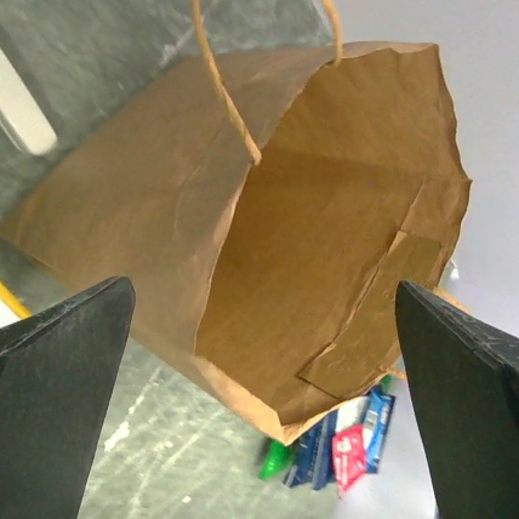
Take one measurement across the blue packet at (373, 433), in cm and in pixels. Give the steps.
Real size ≈ 11.6 cm
Edges: (366, 464), (383, 393)
Size in the image = √((383 - 366)² + (464 - 393)²) = 73 px
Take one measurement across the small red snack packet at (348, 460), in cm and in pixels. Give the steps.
Real size ≈ 8.1 cm
Edges: (345, 430), (352, 484)
Size in the image = √((352 - 345)² + (484 - 430)²) = 54 px
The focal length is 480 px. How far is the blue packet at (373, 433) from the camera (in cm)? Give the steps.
Depth = focal length × real size / size in the image = 480 × 11.6 / 73 = 76.3 cm
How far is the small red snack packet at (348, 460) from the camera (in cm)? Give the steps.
Depth = focal length × real size / size in the image = 480 × 8.1 / 54 = 72.0 cm
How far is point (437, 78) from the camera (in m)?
0.321
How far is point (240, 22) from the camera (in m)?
0.554
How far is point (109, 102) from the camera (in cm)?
46.6
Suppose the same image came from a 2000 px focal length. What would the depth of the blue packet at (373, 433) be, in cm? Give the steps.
Depth = focal length × real size / size in the image = 2000 × 11.6 / 73 = 317.8 cm
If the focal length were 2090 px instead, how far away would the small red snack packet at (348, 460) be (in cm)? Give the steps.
Depth = focal length × real size / size in the image = 2090 × 8.1 / 54 = 313.5 cm
